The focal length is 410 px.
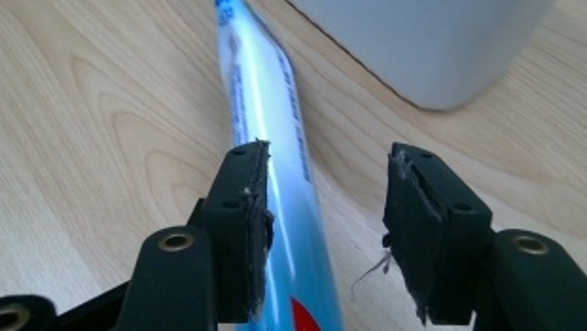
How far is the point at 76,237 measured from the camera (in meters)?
0.166

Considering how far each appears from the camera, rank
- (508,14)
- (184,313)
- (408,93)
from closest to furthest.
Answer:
1. (184,313)
2. (508,14)
3. (408,93)

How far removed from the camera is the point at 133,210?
0.172 m

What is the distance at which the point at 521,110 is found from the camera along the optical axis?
0.656 ft

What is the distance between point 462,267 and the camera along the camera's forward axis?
7.5 cm

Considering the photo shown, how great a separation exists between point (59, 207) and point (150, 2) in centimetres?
12.7

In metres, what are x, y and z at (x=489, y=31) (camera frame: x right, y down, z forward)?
(0.073, -0.050, 0.152)

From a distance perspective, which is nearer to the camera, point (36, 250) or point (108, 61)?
point (36, 250)

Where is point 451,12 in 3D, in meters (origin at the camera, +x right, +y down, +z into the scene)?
(0.058, -0.056, 0.149)

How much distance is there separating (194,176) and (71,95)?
79mm

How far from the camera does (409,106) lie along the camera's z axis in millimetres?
200

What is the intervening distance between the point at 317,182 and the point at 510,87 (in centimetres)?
11.3

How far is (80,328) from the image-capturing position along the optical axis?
0.063 m

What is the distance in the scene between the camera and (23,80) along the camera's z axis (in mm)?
204

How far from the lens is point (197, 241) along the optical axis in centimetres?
7.1

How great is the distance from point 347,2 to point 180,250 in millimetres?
156

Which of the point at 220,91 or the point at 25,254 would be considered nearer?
the point at 25,254

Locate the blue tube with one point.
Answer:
[273, 182]
